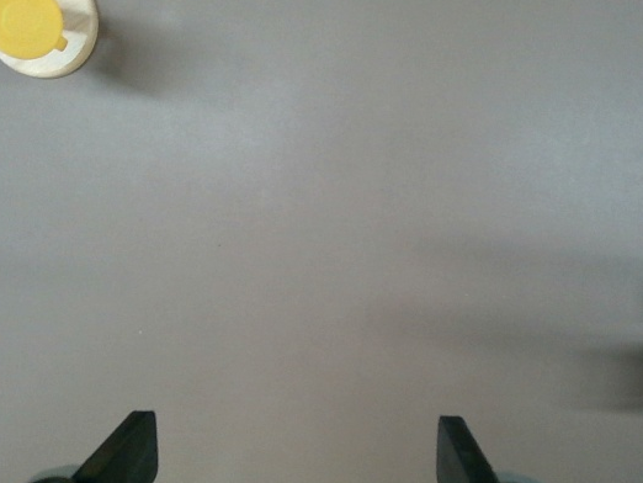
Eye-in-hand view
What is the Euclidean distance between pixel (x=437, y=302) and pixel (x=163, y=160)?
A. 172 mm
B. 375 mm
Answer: B
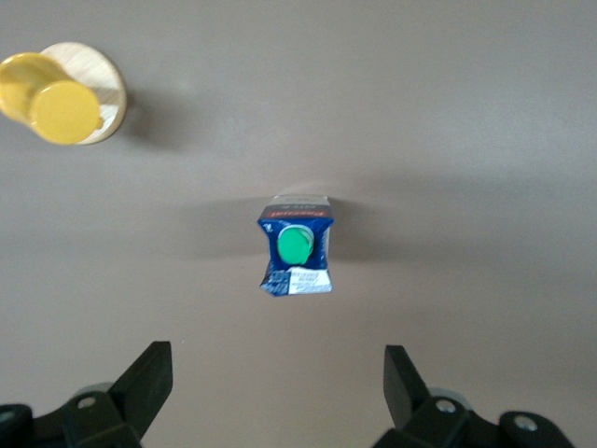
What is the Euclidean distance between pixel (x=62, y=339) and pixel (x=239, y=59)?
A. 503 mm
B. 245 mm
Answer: A
